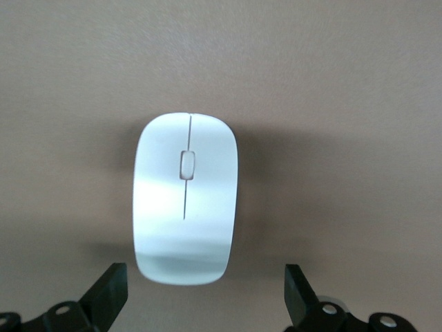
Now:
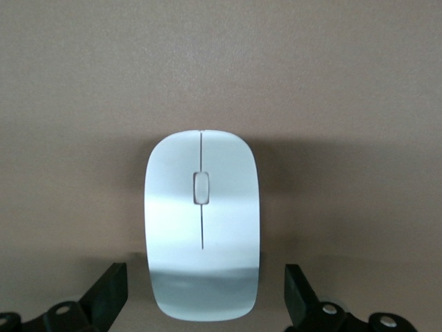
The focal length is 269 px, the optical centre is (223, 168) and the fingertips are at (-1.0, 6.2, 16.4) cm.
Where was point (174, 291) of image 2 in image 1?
[154, 260]
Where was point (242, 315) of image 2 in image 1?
[212, 280]
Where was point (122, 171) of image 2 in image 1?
[114, 144]
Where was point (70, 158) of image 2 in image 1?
[64, 127]
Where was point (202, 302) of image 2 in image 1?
[178, 268]
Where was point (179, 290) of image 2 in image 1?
[159, 259]
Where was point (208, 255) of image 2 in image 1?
[188, 224]
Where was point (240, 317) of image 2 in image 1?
[211, 282]
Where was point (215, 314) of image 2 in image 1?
[189, 279]
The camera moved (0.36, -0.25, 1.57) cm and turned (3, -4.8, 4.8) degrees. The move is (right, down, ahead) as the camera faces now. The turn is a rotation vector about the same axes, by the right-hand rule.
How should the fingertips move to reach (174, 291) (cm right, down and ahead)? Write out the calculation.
Same point in image 1: (154, 260)
Lens distortion: small, but the shift is too small to rely on once the turn is undone
Estimated depth ≈ 14.6 cm
Right of the camera = (x − centre x) × depth ÷ focal length = (174 − 223) × 14.6 ÷ 269 = -2.7 cm
Down from the camera = (y − centre y) × depth ÷ focal length = (291 − 168) × 14.6 ÷ 269 = 6.7 cm
From the fingertips = (right, down, depth) − fingertips = (-2.7, 6.7, 14.6) − (-1.0, 6.2, 16.4) = (-1.7, 0.5, -1.8) cm
Between the fingers? yes
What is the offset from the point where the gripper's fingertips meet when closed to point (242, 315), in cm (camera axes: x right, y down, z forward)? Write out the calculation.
Same point in image 1: (212, 280)
Lens distortion: small
With the camera's turn undone = (212, 280) rotated by (-3, 4.8, -4.8) degrees = (245, 297)
Parallax in y = 297 − 315 = -18 px
Pixels from centre = 297 − 168 = 129 px
Depth = (focal length × move down − pixels from centre × move ahead) ÷ parallax = (269 × (-0.25) − 129 × 1.57) ÷ (-18) = (-67.25 − 202.53) ÷ (-18) = -269.78 ÷ (-18) = 15.0 cm
Right of the camera = (x − centre x) × depth ÷ focal length = (242 − 223) × 15.0 ÷ 269 = 1.1 cm
Down from the camera = (y − centre y) × depth ÷ focal length = (315 − 168) × 15.0 ÷ 269 = 8.2 cm
From the fingertips = (right, down, depth) − fingertips = (1.1, 8.2, 15.0) − (-1.0, 6.2, 16.4) = (2.1, 2.0, -1.4) cm
Between the fingers? no
